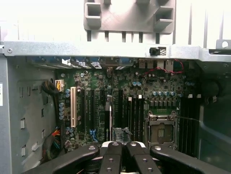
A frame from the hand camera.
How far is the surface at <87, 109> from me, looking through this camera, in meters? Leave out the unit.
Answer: 0.315
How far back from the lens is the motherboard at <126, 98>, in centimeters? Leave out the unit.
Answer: 31.8
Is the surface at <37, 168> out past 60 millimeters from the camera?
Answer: Yep.
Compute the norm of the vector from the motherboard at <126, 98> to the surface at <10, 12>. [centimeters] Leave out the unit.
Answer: 31.2
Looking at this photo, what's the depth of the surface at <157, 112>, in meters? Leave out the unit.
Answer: 0.325
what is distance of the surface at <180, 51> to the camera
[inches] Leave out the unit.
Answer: 6.6
